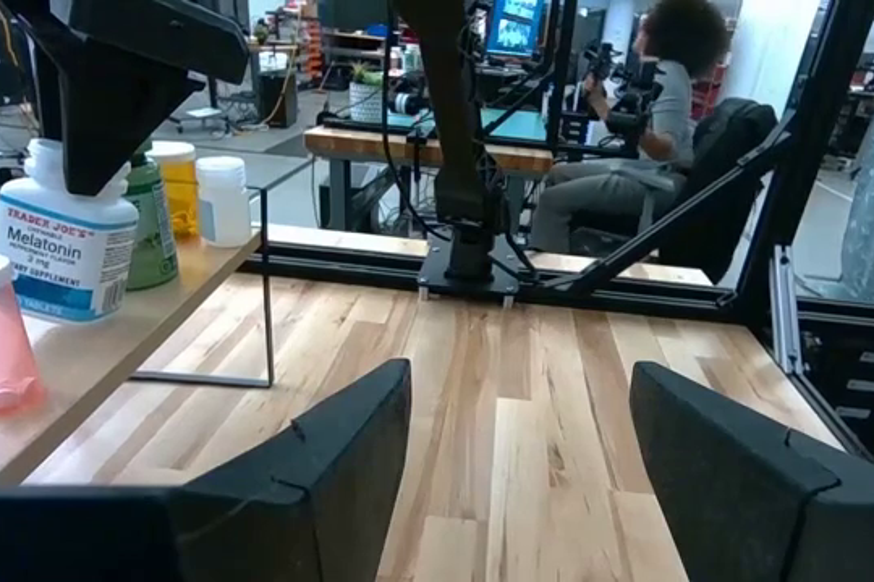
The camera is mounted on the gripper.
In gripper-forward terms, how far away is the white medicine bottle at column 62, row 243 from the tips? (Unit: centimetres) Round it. 14cm.
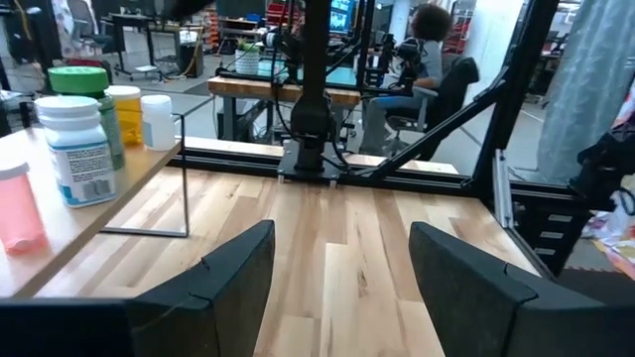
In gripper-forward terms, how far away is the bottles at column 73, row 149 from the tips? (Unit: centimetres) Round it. 15cm.
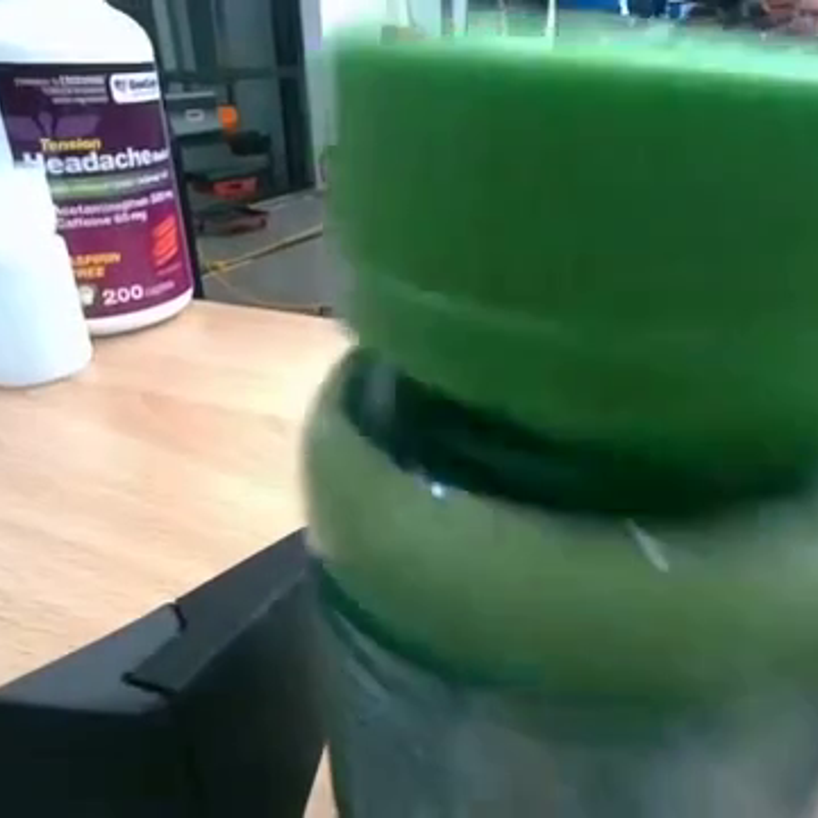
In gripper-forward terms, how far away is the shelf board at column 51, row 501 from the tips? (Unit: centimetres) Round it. 5cm.
